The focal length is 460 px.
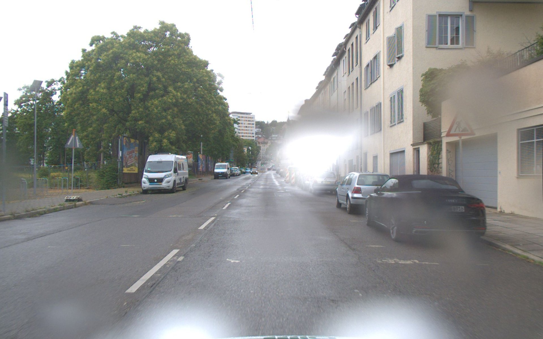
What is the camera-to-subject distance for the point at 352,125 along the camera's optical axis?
40277 mm

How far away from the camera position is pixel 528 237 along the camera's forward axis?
955 cm

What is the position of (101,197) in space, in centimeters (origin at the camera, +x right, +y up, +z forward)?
(-851, -143, 2231)

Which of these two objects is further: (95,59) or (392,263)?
(95,59)

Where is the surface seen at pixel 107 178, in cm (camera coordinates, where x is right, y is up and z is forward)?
(-1222, -82, 3309)

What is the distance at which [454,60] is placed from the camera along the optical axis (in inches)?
942

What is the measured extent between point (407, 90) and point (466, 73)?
5394mm

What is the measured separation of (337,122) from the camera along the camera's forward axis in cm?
5031

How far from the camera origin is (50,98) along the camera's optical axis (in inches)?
2790

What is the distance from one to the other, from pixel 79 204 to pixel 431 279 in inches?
654

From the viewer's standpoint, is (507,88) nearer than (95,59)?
Yes

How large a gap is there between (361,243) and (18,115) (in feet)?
263

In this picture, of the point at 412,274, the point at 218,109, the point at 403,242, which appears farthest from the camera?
the point at 218,109

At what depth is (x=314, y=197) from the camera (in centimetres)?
2364

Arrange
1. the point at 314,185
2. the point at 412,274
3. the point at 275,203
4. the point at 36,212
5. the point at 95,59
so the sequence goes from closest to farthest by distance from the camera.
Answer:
the point at 412,274 → the point at 36,212 → the point at 275,203 → the point at 314,185 → the point at 95,59

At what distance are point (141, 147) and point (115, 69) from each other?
268 inches

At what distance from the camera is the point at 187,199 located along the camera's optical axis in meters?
22.4

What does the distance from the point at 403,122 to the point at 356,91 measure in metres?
13.2

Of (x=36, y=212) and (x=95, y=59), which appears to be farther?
(x=95, y=59)

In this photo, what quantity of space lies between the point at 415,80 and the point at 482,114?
8128 millimetres

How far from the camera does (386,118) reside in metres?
29.2

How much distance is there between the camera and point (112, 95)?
36853 millimetres

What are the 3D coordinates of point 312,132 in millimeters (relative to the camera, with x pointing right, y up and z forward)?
(6239, 5420, 76769)
